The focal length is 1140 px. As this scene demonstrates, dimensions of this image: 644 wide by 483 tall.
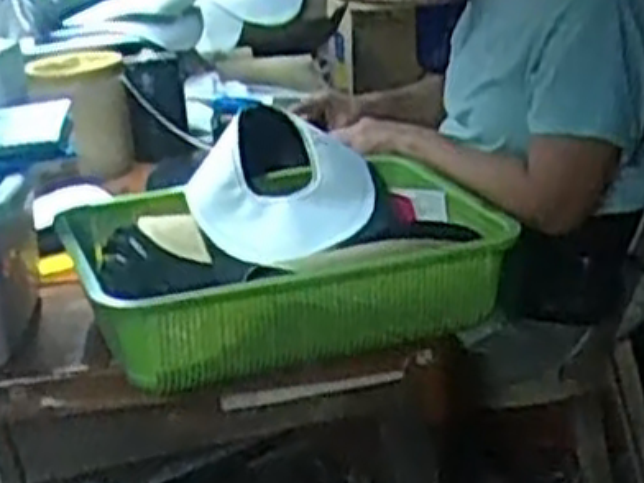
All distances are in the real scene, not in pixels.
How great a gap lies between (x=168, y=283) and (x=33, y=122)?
9.12 inches

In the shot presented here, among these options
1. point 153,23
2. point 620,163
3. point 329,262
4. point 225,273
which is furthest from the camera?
point 153,23

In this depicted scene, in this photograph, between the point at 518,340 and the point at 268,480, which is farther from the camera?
the point at 268,480

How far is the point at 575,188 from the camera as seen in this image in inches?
55.77

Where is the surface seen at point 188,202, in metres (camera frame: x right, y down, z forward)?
(-0.137, -0.039, 1.169)

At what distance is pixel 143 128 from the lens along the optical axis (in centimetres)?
158.5

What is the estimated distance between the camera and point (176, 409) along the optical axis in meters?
1.072

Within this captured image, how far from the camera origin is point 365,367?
1089mm

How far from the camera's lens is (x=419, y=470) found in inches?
49.86

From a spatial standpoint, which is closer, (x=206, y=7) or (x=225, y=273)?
(x=225, y=273)

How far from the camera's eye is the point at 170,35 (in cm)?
174.7

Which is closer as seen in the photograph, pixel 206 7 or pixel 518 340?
pixel 518 340

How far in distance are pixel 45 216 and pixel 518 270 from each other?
0.529m

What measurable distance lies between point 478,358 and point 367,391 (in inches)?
12.03

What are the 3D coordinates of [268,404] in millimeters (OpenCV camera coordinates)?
(-51, 156, 1089)

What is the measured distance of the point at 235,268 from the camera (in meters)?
1.117

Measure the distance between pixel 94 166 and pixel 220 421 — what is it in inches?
22.85

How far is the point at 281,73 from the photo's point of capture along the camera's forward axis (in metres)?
1.889

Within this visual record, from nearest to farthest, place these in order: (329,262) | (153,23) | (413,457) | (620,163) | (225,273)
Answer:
(329,262) → (225,273) → (413,457) → (620,163) → (153,23)

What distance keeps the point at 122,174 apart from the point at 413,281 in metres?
0.684

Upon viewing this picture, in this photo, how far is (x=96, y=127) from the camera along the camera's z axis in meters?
1.533

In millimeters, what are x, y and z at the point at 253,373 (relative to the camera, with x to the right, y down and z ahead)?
(-62, 119, 1029)

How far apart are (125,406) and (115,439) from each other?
0.148 feet
